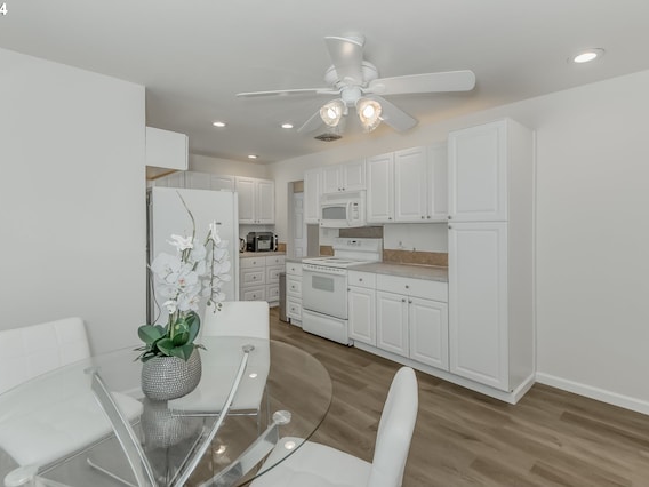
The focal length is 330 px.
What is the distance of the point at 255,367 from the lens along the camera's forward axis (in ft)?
6.07

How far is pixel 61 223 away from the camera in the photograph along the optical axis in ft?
7.68

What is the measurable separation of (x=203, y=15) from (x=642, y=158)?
3122 millimetres

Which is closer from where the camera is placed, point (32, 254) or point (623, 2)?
point (623, 2)

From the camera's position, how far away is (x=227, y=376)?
1.72 m

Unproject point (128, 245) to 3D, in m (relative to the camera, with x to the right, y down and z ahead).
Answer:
(-1.56, 0.01, 2.64)

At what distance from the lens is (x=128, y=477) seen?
44.0 inches

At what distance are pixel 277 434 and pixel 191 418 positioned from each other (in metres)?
0.37

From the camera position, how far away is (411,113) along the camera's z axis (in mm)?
3422

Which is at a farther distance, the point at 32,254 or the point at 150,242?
the point at 150,242

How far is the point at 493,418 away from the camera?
2.43 meters

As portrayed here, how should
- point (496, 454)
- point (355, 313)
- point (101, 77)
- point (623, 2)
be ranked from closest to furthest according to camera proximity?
1. point (623, 2)
2. point (496, 454)
3. point (101, 77)
4. point (355, 313)

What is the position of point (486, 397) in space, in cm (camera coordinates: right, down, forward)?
(132, 126, 275)

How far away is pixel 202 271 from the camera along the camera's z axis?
55.6 inches

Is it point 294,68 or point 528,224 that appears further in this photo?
point 528,224

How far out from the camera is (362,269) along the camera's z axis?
12.2 ft

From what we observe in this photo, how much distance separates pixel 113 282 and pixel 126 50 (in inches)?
64.7

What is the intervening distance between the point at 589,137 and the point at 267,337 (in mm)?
2949

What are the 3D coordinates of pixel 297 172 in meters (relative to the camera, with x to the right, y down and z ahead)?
(-0.45, -1.19, 5.55)

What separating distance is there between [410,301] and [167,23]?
282 cm

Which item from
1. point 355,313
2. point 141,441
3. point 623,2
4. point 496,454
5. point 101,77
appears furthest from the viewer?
point 355,313

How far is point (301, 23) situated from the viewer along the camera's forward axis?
72.3 inches

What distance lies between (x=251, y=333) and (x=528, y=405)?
7.25 ft
